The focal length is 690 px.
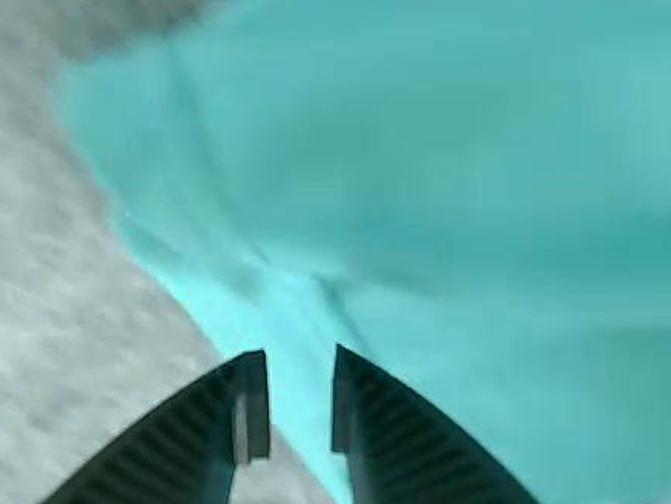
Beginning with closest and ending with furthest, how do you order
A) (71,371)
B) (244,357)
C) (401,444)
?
(401,444), (244,357), (71,371)

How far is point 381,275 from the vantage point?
0.145 metres

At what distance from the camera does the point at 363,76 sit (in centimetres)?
12.7

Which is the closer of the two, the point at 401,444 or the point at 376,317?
the point at 401,444

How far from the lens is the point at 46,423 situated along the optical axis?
0.154 metres

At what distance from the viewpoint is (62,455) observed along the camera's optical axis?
158 mm

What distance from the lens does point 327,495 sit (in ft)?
0.565

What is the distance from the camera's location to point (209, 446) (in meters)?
0.104

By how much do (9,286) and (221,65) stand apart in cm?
6.3

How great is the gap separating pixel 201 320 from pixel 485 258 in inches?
2.41

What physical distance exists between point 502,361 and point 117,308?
0.086 m

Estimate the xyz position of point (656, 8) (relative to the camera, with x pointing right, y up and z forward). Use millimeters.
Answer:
(57, 44, 127)

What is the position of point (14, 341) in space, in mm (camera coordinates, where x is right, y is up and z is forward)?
(-68, -19, 145)

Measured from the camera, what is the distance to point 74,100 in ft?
0.408

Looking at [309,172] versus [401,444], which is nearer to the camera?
[401,444]

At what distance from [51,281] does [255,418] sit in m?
0.053

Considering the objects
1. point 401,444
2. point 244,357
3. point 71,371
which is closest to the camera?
point 401,444

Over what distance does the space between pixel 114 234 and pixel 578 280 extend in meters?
0.097

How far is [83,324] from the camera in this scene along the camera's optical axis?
0.473ft

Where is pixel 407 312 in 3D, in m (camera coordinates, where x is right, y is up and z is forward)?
(0.016, -0.013, 0.150)

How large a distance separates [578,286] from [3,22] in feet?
0.405

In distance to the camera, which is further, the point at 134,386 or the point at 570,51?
the point at 134,386

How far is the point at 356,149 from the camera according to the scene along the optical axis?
13.3 centimetres
